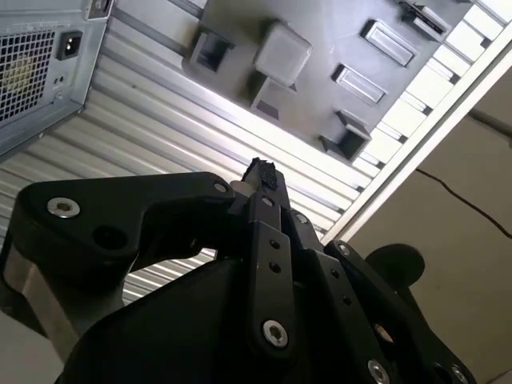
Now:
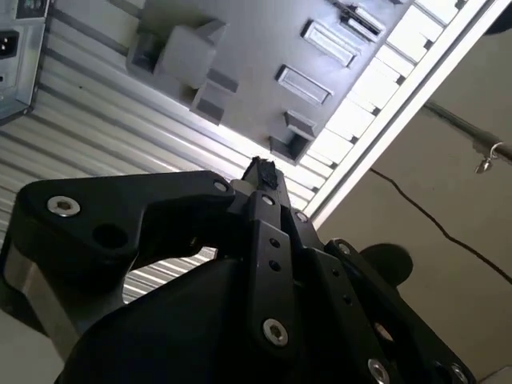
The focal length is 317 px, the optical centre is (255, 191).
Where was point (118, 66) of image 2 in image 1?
[174, 65]
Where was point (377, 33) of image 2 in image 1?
[442, 31]
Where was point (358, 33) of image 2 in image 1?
[421, 32]
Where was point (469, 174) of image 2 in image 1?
[482, 174]
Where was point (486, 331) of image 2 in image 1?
[497, 331]
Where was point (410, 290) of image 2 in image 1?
[423, 290]
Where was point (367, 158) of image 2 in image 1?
[414, 159]
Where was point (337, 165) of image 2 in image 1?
[384, 164]
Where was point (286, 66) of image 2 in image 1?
[344, 66]
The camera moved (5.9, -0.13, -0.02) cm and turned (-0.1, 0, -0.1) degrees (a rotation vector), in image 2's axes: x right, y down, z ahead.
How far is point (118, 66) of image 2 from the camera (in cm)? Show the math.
Same point in image 1: (174, 65)
Lens distortion: small
Corrected for the turn = (174, 65) rotated by (0.1, 0, 0.1) degrees = (174, 64)
Parallax in x = 174 - 118 = 56 px
Pixels from centre = 174 - 255 = -81 px
Depth = (focal length * move right - pixels from centre * move ahead) / parallax = (317 * 5.9 - (-81) * (-0.02)) / 56 = (1870.3 - 1.62) / 56 = 1868.68 / 56 = 33.4 cm
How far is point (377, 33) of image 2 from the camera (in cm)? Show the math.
Same point in image 1: (442, 31)
Lens distortion: small
Corrected for the turn = (442, 31) rotated by (0.1, 0, 0.1) degrees = (442, 31)
Parallax in x = 442 - 377 = 65 px
Pixels from centre = 442 - 255 = 187 px
Depth = (focal length * move right - pixels from centre * move ahead) / parallax = (317 * 5.9 - 187 * (-0.02)) / 65 = (1870.3 - (-3.74)) / 65 = 1874.04 / 65 = 28.8 cm
